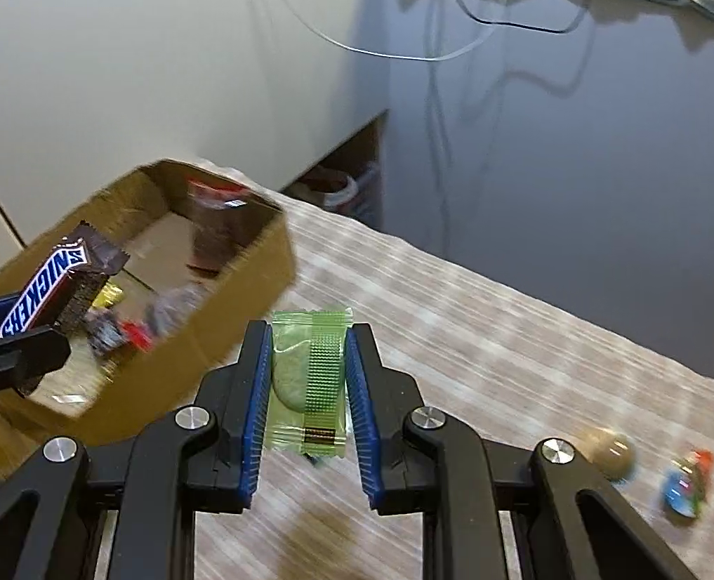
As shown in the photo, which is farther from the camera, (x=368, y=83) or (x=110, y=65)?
(x=368, y=83)

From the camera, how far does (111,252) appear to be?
5.94 inches

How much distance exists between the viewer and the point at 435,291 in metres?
0.31

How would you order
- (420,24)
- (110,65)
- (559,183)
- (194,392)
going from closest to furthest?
(194,392) → (110,65) → (420,24) → (559,183)

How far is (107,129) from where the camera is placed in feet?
1.14

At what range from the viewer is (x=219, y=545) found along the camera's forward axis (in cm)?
20.0

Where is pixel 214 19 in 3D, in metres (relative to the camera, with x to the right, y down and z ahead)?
(-0.149, -0.290, 0.382)

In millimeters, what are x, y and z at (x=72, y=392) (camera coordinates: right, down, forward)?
(-165, 68, 213)

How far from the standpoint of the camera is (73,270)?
140 mm

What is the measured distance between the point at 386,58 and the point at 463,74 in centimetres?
14.5

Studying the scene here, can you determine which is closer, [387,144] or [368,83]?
[368,83]

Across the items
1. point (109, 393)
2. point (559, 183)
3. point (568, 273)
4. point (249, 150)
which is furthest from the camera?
point (568, 273)

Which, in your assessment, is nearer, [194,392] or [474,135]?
[194,392]

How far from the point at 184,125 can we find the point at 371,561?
44.3 cm

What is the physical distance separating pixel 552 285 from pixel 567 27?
1.557ft

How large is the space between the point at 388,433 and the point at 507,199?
0.72 metres

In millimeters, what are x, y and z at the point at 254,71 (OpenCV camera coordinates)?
(-121, -262, 465)

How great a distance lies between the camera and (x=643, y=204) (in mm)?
555

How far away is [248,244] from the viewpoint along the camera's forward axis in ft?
1.05

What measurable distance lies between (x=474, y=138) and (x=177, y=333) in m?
0.61

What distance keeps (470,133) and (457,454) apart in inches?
27.31

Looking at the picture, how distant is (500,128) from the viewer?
0.64 m

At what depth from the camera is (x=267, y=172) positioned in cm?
56.8
